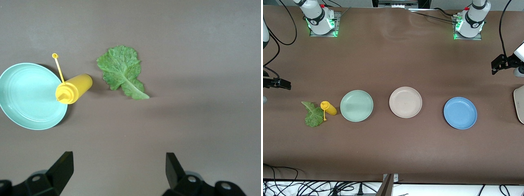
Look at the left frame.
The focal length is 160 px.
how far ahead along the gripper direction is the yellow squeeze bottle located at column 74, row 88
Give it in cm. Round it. 17 cm.
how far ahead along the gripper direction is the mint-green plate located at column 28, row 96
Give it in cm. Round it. 31 cm.
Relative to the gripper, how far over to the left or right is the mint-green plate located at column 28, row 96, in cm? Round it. 29 cm left.
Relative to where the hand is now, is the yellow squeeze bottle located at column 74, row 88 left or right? Left.
